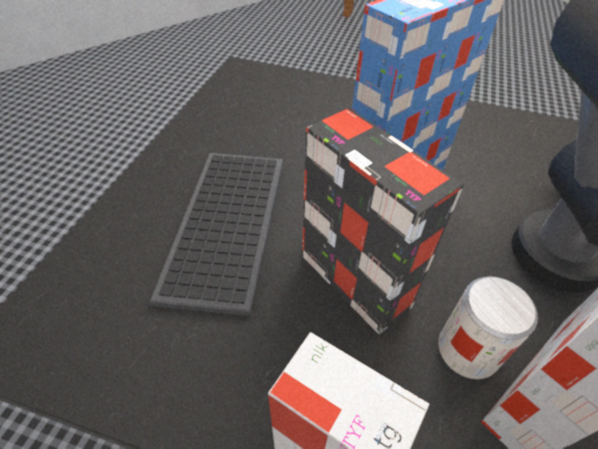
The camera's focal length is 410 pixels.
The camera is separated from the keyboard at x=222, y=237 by 60 cm.
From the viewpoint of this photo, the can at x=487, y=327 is 41 cm away.
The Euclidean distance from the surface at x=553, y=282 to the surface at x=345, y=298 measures 29 cm.
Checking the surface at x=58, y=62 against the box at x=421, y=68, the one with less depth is the box at x=421, y=68.
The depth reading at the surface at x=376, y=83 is 49 cm.
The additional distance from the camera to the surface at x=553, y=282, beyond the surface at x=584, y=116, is 14 cm.
